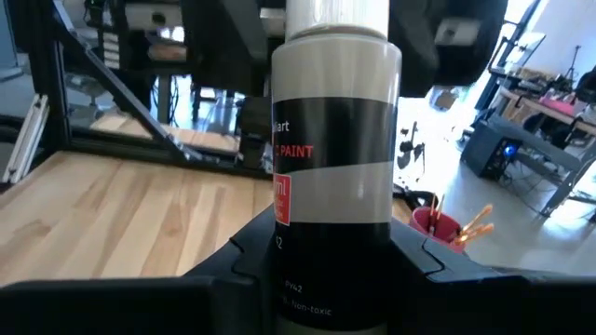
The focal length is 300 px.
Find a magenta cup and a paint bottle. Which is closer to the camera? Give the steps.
Magenta cup: pixel (448, 226), depth ≈ 43.0 cm
Paint bottle: pixel (336, 63), depth ≈ 6.8 cm
Depths: 6.8 < 43.0
Closer to the camera: paint bottle
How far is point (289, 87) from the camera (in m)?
0.073
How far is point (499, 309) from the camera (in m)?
0.043
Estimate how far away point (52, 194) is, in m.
0.468
